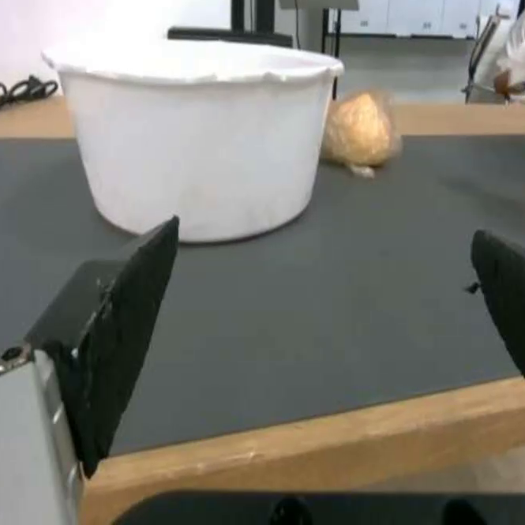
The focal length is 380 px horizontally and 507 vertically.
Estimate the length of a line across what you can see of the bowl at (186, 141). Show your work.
True size ≈ 17.1 cm
Edge pixels: (76, 136), (319, 147)
Apparent size = √((319 - 76)² + (147 - 136)²) = 243 px
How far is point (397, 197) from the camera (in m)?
0.359
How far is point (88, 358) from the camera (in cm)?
7.8
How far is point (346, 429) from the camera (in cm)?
16.0
